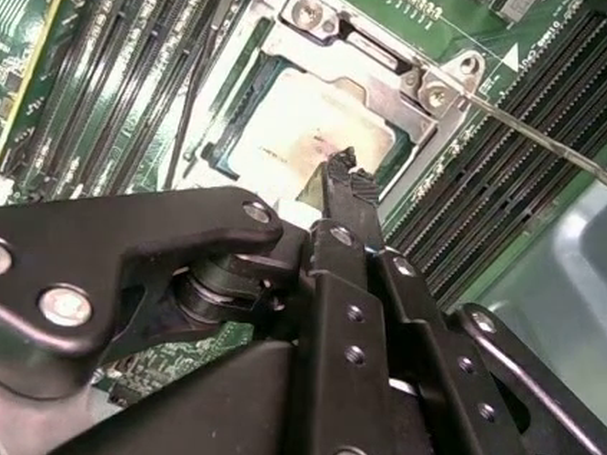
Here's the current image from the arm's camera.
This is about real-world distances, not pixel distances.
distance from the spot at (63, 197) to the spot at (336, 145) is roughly 9.1 cm
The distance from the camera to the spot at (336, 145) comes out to 17.8 cm.
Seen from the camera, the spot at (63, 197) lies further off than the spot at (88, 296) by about 11.4 cm.
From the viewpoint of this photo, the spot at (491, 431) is 8.1 cm away.
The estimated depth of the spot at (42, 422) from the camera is 6.5 cm.
